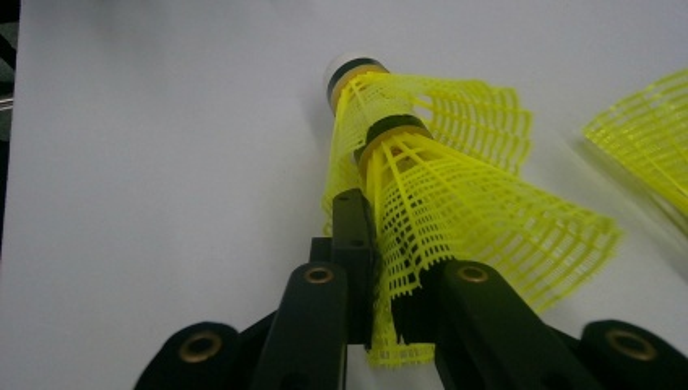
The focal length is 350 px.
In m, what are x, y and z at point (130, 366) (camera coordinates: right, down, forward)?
(-0.062, 0.050, 0.102)

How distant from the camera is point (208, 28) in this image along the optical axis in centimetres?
17.9

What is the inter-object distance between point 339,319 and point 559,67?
0.183 metres

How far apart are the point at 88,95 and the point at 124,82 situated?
0.015m

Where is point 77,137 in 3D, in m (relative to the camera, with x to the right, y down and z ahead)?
(-0.107, -0.023, 0.141)

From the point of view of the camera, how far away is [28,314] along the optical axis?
0.352ft

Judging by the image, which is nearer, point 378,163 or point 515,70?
point 378,163

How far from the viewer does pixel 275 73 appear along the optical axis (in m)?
0.165

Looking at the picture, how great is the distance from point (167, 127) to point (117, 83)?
0.123 feet

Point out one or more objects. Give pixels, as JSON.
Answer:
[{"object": "held shuttlecock", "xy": [455, 213]}]

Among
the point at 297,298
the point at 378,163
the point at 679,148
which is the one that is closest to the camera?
the point at 297,298

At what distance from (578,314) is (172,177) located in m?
0.150

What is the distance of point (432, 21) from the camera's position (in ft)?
0.628

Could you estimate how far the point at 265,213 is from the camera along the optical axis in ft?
0.421

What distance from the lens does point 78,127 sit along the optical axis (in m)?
0.144

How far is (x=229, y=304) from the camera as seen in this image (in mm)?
112

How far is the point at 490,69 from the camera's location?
174mm

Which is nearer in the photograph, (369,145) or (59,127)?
(369,145)
